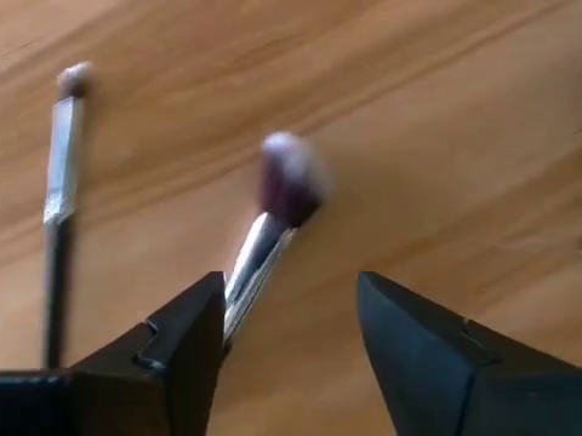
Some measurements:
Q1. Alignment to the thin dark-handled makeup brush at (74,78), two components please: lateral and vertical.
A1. 7.5 cm to the left, 5.4 cm up

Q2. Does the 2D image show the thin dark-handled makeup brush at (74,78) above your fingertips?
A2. yes

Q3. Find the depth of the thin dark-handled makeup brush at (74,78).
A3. 13.4 cm

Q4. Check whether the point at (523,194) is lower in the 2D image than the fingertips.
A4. no

